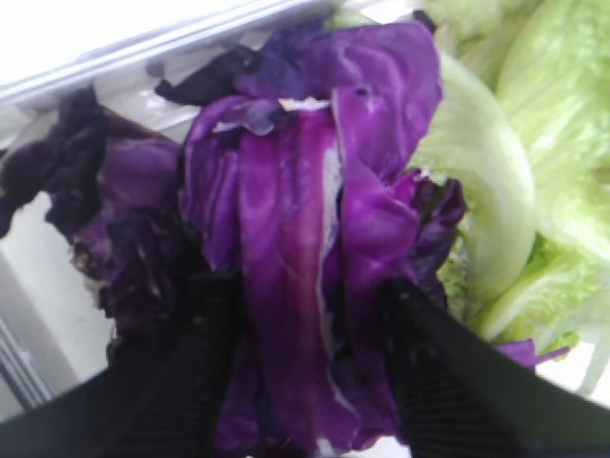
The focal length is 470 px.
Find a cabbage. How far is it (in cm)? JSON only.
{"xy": [471, 145], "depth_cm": 11.5}
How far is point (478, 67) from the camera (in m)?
0.119
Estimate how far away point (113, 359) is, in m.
0.112
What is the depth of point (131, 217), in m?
0.107
